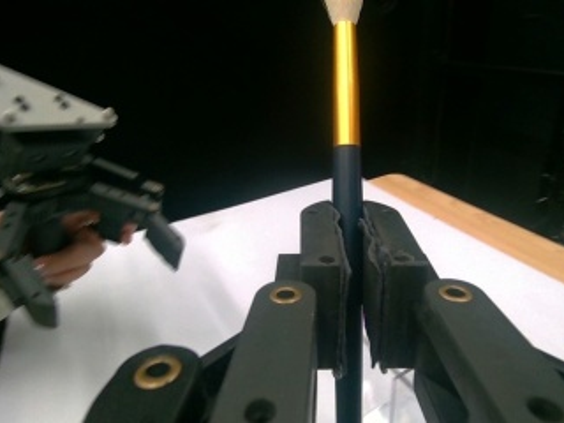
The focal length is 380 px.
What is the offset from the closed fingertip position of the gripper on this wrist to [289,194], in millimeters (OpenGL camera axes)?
(-4, 33, -501)

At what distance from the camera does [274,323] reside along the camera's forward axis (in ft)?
0.207

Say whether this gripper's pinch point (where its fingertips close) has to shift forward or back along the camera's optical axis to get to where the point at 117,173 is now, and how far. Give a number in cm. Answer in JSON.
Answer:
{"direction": "forward", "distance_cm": 18.6}

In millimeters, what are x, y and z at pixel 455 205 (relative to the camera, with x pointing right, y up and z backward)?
(268, 9, -571)

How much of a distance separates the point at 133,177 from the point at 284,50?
3.064ft

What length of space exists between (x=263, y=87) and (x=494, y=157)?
1002 millimetres

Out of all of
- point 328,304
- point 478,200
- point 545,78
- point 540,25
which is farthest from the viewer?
point 478,200

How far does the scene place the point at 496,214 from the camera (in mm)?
1575

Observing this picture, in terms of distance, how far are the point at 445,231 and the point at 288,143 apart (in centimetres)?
78.9

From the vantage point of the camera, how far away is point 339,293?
76mm

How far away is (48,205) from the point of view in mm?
272

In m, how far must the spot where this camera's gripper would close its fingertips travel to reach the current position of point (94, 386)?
0.301

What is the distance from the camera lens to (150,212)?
0.939 ft

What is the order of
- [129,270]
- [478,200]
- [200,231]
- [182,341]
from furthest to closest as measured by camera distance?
[478,200] > [200,231] > [129,270] > [182,341]

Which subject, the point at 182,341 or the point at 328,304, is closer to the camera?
the point at 328,304

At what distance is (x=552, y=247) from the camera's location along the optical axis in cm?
45.3

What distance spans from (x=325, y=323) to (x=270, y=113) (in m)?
1.117

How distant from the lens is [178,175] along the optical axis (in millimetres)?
1067

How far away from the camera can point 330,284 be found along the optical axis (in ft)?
0.249

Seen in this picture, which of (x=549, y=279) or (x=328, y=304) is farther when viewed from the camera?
(x=549, y=279)

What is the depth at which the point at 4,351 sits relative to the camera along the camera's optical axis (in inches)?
14.43

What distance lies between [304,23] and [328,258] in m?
1.186

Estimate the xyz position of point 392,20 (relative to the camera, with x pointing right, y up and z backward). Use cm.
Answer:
(37.4, 64.9, -126.7)

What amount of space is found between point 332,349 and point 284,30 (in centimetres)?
115.6

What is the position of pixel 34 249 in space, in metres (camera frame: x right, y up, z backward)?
(-0.179, -0.028, -0.291)

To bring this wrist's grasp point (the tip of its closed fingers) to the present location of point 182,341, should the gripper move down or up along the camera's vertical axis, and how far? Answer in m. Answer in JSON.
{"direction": "down", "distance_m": 0.111}

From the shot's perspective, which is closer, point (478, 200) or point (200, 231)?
point (200, 231)
